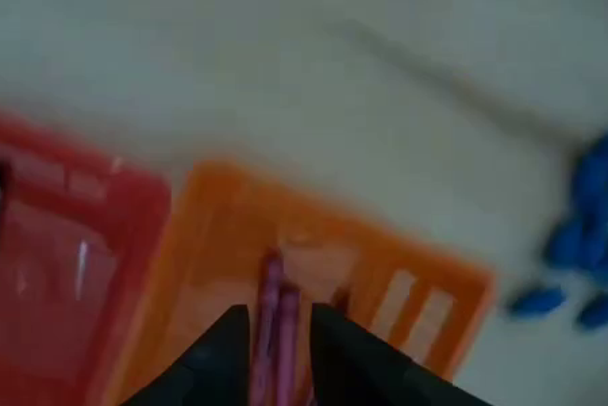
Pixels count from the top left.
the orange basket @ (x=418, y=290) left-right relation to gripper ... Right.
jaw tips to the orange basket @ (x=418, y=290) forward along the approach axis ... 0.066 metres.
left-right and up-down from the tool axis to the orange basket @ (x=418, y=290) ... Right: 0.062 metres; down: 0.026 metres.
